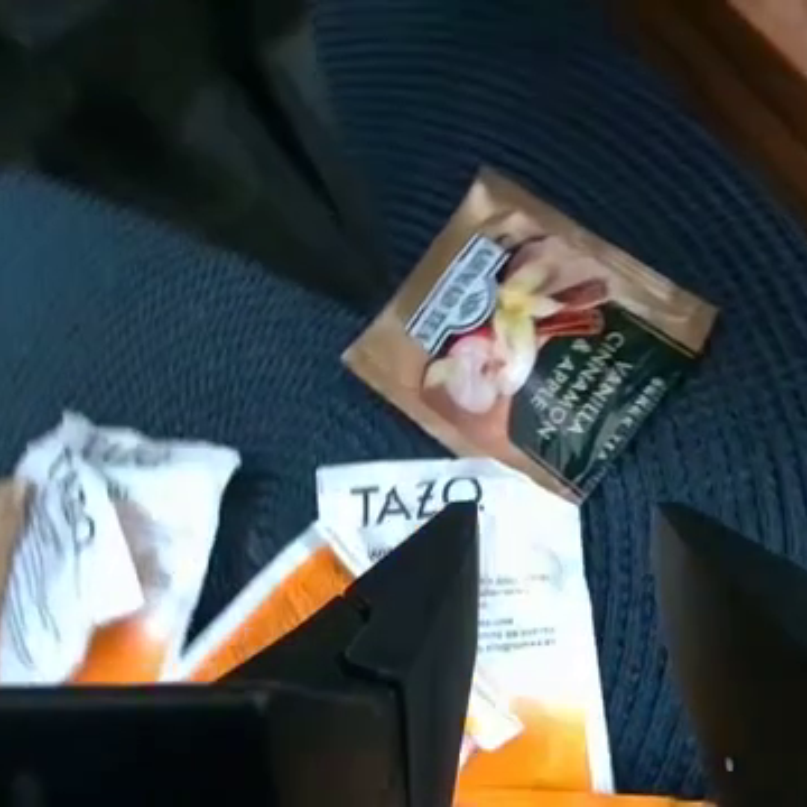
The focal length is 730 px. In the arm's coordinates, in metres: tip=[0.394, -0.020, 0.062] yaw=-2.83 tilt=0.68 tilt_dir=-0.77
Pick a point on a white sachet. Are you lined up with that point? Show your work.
White sachet: at (536, 579)
Where the gripper would land if lowered vertically: (659, 544)
Gap right in the image ≈ -0.028 m
Gap up in the image ≈ -0.008 m
Image right, in the arm's axes = (cos(yaw), sin(yaw)) = (cos(-2.83), sin(-2.83)) = (-0.952, -0.307)
Image up, in the arm's axes = (-sin(yaw), cos(yaw)) = (0.307, -0.952)
Move = gap right · image right + gap up · image up = -0.028 · (-0.952, -0.307) + (-0.008) · (0.307, -0.952) = (0.024, 0.016) m
Target = tip + move = (0.394, -0.020) + (0.024, 0.016) = (0.418, -0.004) m
Length of the move = √(0.024² + 0.016²) = 0.029 m
Lined up (within 0.02 m)? 0.029 ≥ 0.02, so no
